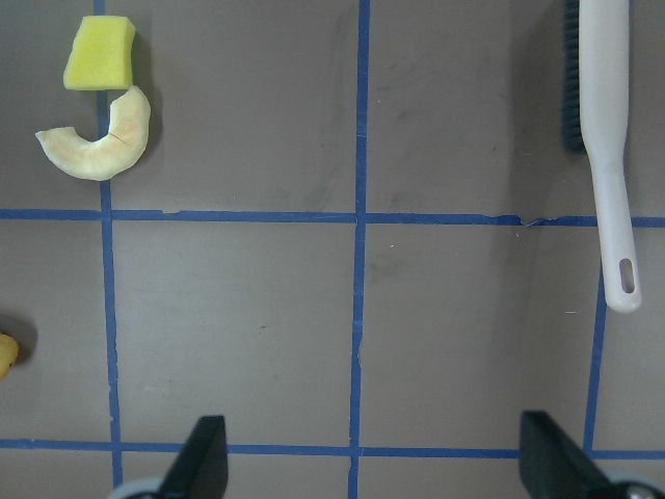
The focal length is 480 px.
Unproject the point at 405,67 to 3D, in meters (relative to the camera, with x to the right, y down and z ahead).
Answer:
(0.062, -0.165, 0.443)

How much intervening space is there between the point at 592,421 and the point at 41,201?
59.2 cm

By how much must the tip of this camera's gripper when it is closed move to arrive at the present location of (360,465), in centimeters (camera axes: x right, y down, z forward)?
(1.1, 16.6, 33.7)

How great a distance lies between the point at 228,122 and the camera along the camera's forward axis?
452mm

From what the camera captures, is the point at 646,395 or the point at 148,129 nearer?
the point at 148,129

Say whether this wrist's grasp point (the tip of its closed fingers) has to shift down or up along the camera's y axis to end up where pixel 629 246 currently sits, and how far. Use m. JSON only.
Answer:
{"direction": "up", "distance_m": 0.060}

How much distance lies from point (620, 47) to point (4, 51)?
54.7 centimetres

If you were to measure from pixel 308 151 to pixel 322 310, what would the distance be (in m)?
0.155

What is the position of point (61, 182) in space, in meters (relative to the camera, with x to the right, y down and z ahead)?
(-0.268, -0.062, 0.464)

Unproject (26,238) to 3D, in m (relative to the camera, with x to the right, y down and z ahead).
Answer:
(-0.306, -0.008, 0.470)

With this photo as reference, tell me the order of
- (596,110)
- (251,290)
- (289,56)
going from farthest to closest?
(251,290), (289,56), (596,110)

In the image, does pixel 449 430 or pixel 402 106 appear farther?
pixel 449 430

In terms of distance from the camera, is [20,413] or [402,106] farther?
[20,413]

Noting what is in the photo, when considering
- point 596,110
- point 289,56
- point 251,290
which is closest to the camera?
point 596,110

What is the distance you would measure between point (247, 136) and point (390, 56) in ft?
0.496

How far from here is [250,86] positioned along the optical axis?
44.7cm

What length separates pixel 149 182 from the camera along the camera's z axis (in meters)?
0.462

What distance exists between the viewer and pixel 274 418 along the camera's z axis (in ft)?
1.611

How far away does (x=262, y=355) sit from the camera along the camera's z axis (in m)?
0.482

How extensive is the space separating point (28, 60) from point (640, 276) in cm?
62.1

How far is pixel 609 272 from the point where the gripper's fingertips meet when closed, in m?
0.309

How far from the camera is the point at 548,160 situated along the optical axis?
0.453 meters

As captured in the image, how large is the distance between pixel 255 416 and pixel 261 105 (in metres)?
0.308

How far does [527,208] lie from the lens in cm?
45.9

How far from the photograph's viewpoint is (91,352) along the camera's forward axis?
484 millimetres

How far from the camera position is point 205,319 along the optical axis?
47.8cm

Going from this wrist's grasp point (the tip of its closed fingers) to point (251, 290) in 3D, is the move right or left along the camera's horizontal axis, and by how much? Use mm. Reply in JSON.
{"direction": "left", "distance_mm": 96}
